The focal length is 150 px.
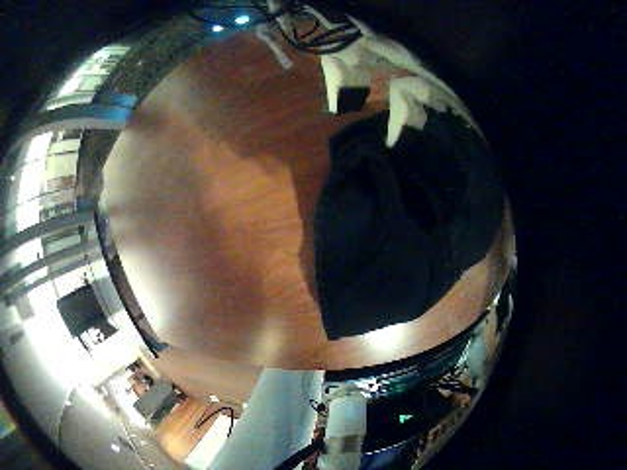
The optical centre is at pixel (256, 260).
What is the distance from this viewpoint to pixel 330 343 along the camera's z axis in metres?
0.160

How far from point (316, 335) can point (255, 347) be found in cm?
10.0

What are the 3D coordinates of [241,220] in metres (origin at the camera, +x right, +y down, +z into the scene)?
(-0.014, -0.044, 0.155)

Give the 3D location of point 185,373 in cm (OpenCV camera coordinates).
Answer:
(-154.1, 249.0, 253.0)

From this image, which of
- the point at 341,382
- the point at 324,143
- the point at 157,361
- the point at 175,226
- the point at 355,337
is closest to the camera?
the point at 324,143

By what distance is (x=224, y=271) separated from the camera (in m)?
0.187

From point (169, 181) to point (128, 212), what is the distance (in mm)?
170

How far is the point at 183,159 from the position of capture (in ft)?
0.523

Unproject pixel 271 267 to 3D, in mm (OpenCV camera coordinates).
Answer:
(18, 7, 160)

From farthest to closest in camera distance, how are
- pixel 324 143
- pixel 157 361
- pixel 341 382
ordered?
pixel 157 361 > pixel 341 382 > pixel 324 143

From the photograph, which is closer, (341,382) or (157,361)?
(341,382)

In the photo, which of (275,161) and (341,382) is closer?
(275,161)

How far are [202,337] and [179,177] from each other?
285 millimetres

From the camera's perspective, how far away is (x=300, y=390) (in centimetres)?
70.7

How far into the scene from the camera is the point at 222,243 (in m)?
0.175

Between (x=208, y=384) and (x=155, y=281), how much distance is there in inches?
126.00

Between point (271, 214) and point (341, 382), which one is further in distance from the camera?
point (341, 382)

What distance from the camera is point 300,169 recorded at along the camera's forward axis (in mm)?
117

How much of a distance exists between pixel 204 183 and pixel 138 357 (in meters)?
7.116

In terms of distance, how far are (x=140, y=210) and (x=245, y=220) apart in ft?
0.749

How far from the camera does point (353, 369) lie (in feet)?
0.800

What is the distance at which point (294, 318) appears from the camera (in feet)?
0.552

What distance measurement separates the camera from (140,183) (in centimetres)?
20.8
